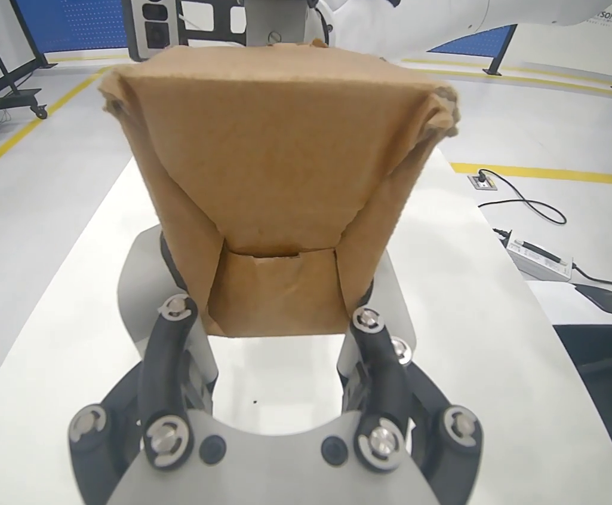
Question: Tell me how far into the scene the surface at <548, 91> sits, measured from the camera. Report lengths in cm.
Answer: 256 centimetres

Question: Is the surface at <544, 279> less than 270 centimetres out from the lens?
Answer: Yes

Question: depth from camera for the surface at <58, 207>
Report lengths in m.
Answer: 1.21 metres

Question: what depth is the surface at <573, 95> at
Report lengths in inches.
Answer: 101 inches

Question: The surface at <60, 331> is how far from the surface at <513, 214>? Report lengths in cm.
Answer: 174 centimetres

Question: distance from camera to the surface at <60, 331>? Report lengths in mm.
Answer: 266 millimetres

